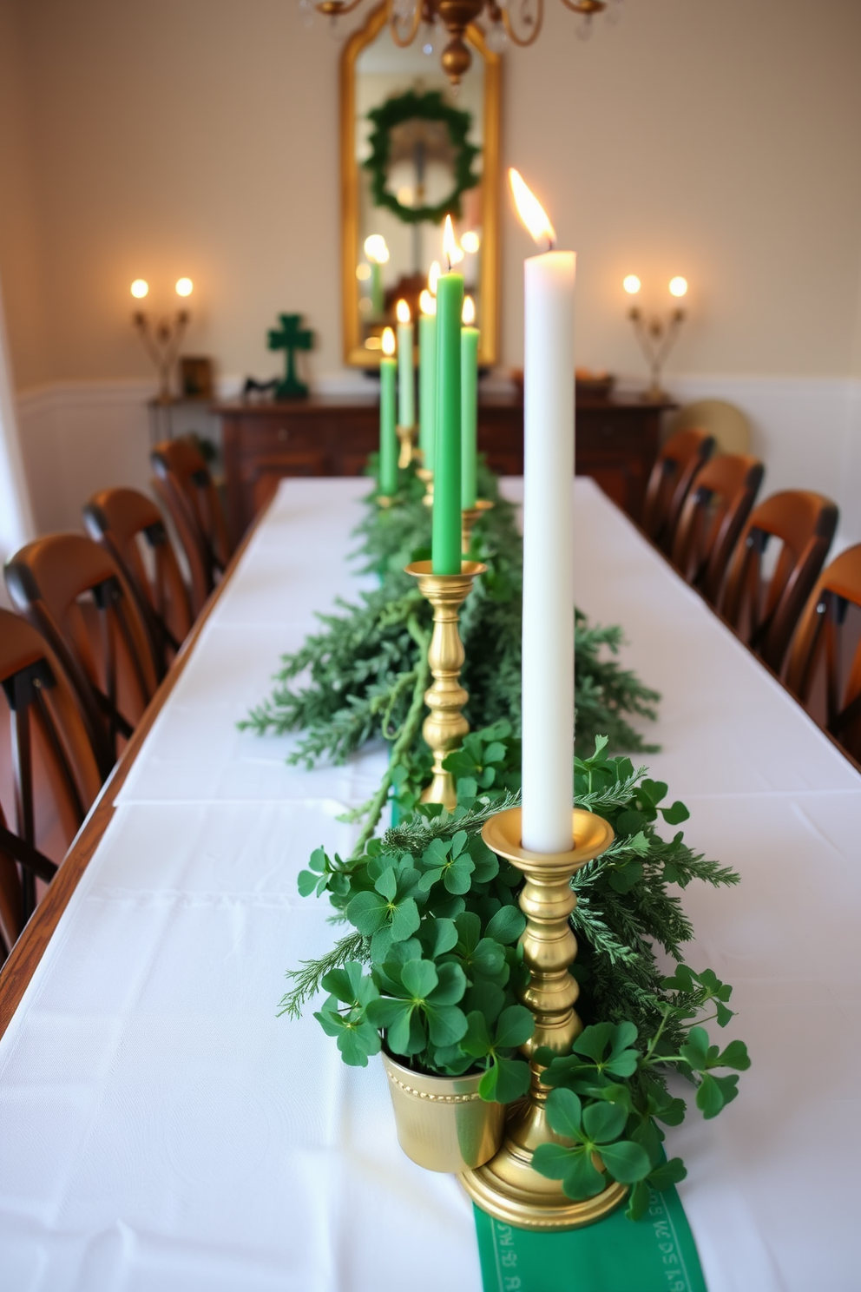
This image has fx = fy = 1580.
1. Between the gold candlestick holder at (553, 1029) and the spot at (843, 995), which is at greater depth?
spot at (843, 995)
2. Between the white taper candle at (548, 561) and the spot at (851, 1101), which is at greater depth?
spot at (851, 1101)
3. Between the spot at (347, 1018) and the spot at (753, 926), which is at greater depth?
spot at (753, 926)
